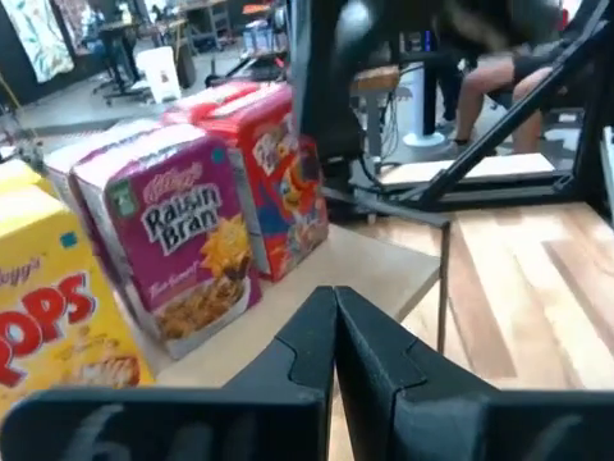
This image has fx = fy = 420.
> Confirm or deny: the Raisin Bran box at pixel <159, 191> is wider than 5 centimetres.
yes
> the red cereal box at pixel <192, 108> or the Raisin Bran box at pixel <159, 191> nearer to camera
the Raisin Bran box
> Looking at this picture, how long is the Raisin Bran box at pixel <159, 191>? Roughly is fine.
13 centimetres
